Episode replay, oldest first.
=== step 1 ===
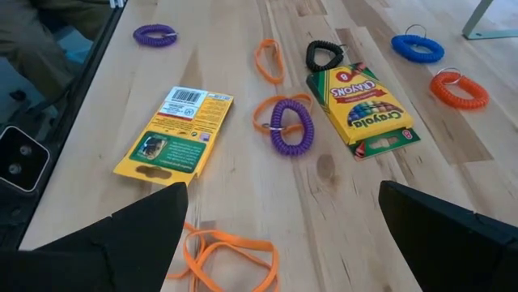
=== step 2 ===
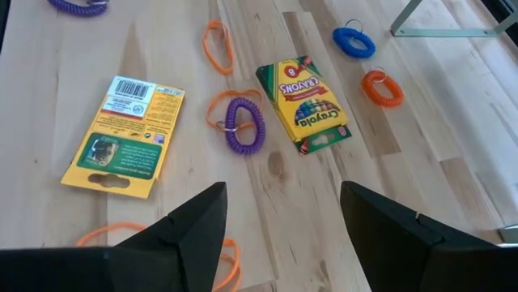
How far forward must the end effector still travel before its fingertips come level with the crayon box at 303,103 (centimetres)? Around 19.3 cm
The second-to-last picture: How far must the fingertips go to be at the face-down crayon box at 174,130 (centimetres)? Around 17.5 cm
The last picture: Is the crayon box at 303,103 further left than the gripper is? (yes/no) No
